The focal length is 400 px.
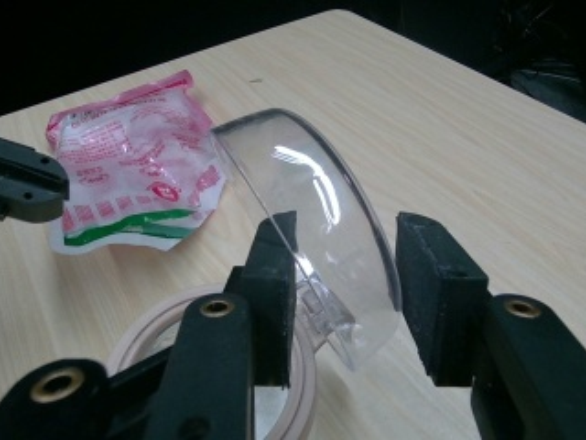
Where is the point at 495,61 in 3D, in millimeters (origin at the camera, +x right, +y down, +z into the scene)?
(785, -615, 1496)

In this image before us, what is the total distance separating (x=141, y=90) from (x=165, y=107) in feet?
0.22

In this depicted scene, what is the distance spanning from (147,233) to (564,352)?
0.25 meters

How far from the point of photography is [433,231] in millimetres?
90

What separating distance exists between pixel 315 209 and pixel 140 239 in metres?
0.20

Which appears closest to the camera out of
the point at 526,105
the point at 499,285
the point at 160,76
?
the point at 499,285

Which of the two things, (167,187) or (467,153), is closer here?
(167,187)

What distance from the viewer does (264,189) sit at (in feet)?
0.32

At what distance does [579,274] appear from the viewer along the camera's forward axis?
0.27 metres

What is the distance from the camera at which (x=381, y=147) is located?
375 millimetres

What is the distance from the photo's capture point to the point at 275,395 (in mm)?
157

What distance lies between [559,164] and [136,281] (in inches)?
14.67

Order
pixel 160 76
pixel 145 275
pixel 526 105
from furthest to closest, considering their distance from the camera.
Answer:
1. pixel 160 76
2. pixel 526 105
3. pixel 145 275

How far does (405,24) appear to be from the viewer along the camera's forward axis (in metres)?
1.42

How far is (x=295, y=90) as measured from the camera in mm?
447

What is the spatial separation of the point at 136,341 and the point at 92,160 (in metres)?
0.22

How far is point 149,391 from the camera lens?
0.07 metres

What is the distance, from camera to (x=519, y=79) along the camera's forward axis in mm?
1579

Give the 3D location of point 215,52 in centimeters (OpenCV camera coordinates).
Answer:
(-10.0, -21.6, 51.6)

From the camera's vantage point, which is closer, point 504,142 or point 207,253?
point 207,253

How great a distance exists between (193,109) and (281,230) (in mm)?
321

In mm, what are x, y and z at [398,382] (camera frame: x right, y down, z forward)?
(62, 95, 231)

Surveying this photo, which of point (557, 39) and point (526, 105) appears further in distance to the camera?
point (557, 39)
